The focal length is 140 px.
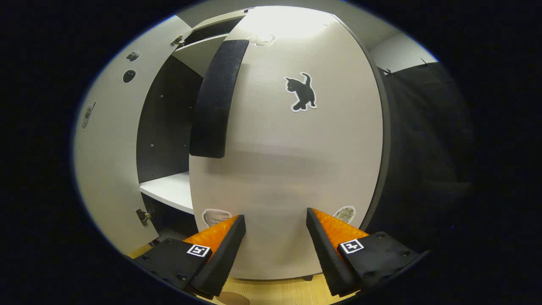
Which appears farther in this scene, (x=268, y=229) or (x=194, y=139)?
(x=268, y=229)

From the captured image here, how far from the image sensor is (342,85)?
0.440 ft

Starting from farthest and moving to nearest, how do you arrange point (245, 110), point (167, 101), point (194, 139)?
point (167, 101) > point (245, 110) > point (194, 139)

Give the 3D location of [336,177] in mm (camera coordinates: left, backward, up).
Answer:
(-77, -144, -29)

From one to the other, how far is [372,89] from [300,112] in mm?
137

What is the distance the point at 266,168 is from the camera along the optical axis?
0.139 meters

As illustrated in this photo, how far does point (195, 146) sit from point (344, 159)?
158mm

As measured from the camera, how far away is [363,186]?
0.148m

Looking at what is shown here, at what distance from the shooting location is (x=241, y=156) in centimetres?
13.6

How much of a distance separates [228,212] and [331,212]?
129 millimetres

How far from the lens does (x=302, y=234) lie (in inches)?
5.87

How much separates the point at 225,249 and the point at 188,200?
0.670ft

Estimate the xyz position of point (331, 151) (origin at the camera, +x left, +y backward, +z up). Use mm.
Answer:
(-67, -141, 5)

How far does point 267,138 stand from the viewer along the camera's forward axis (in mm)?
136

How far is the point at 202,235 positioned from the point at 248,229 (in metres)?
0.073

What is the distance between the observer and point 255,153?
13.7 centimetres

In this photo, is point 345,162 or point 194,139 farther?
point 345,162

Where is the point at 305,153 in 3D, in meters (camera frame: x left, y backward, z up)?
(-0.036, -0.139, 0.002)

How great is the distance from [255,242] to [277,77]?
23.7 cm

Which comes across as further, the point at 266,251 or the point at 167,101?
the point at 167,101

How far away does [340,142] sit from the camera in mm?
140

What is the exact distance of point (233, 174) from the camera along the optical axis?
138 mm

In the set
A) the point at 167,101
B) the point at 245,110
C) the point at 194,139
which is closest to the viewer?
the point at 194,139
